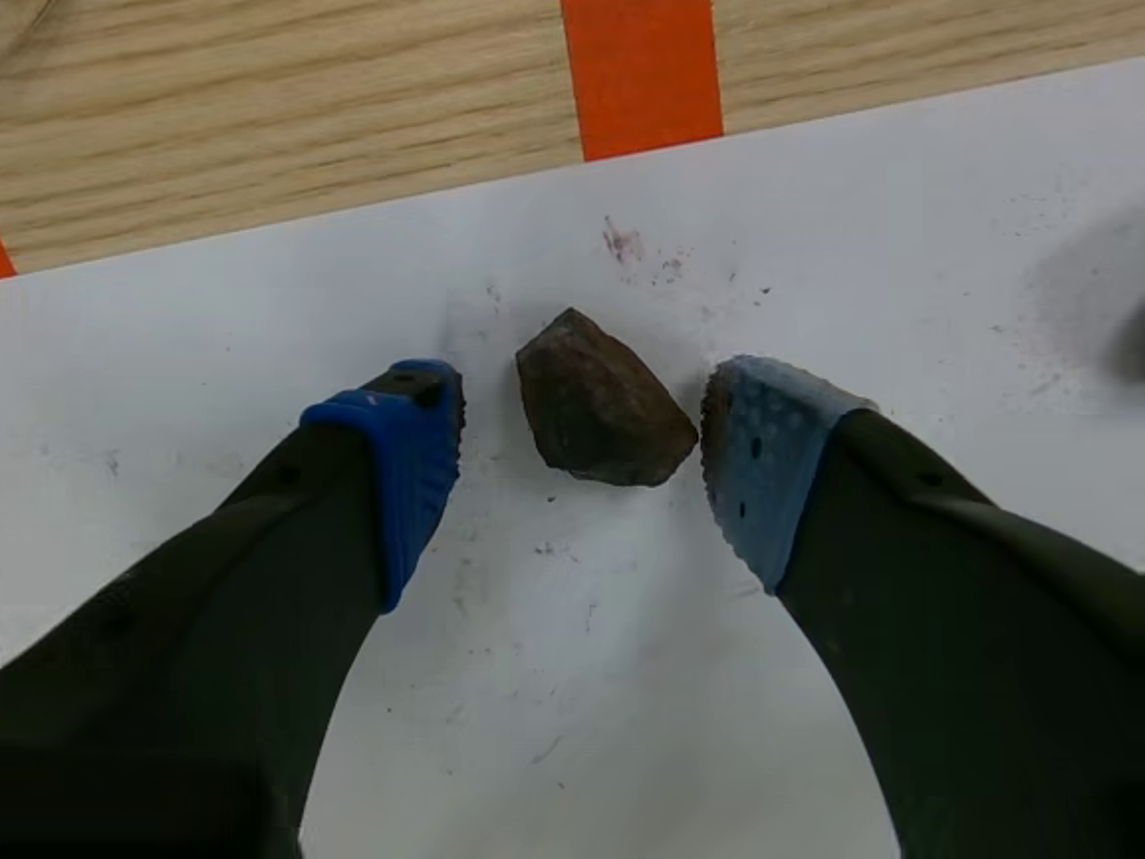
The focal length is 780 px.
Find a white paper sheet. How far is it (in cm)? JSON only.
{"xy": [905, 225], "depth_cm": 11.3}
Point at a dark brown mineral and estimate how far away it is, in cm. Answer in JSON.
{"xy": [602, 401], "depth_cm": 10.3}
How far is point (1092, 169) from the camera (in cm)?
11.2
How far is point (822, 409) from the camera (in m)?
0.105
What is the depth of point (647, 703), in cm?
13.7
